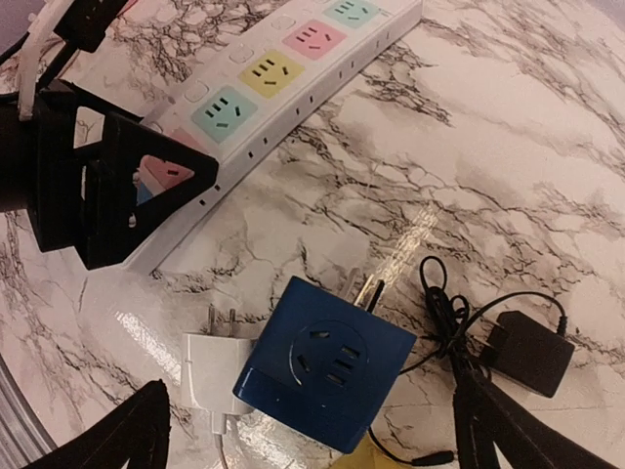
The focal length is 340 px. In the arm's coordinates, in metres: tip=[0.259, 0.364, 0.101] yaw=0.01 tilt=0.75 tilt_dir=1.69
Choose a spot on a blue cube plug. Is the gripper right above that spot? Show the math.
Blue cube plug: at (322, 368)
Going straight down, the gripper lands at: (316, 385)
Gap right in the image ≈ 0.002 m
Gap up in the image ≈ 0.007 m
Image right, in the arm's axes = (cos(yaw), sin(yaw)) = (cos(0.01), sin(0.01)) = (1.000, 0.010)
Image up, in the arm's axes = (-sin(yaw), cos(yaw)) = (-0.010, 1.000)
Move = gap right * image right + gap up * image up = 0.002 * (1.000, 0.010) + 0.007 * (-0.010, 1.000) = (0.002, 0.007) m
Target = tip + move = (0.259, 0.364) + (0.002, 0.007) = (0.261, 0.371) m
Length of the move = sqrt(0.002^2 + 0.007^2) = 0.007 m
Lined up (within 0.02 m)? 0.007 < 0.02, so yes
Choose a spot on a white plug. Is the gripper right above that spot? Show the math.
White plug: at (213, 361)
Going straight down, the gripper lands at: (316, 385)
Gap right in the image ≈ -0.056 m
Gap up in the image ≈ 0.006 m
Image right, in the arm's axes = (cos(yaw), sin(yaw)) = (cos(0.01), sin(0.01)) = (1.000, 0.010)
Image up, in the arm's axes = (-sin(yaw), cos(yaw)) = (-0.010, 1.000)
Move = gap right * image right + gap up * image up = -0.056 * (1.000, 0.010) + 0.006 * (-0.010, 1.000) = (-0.056, 0.005) m
Target = tip + move = (0.259, 0.364) + (-0.056, 0.005) = (0.203, 0.369) m
Length of the move = sqrt((-0.056)^2 + 0.005^2) = 0.056 m
Lined up (within 0.02 m)? 0.056 >= 0.02, so no
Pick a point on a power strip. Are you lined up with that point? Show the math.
Power strip: at (241, 103)
Going straight down, the gripper lands at: (316, 385)
Gap right in the image ≈ -0.045 m
Gap up in the image ≈ 0.158 m
Image right, in the arm's axes = (cos(yaw), sin(yaw)) = (cos(0.01), sin(0.01)) = (1.000, 0.010)
Image up, in the arm's axes = (-sin(yaw), cos(yaw)) = (-0.010, 1.000)
Move = gap right * image right + gap up * image up = -0.045 * (1.000, 0.010) + 0.158 * (-0.010, 1.000) = (-0.047, 0.158) m
Target = tip + move = (0.259, 0.364) + (-0.047, 0.158) = (0.212, 0.522) m
Length of the move = sqrt((-0.047)^2 + 0.158^2) = 0.165 m
Lined up (within 0.02 m)? 0.165 >= 0.02, so no
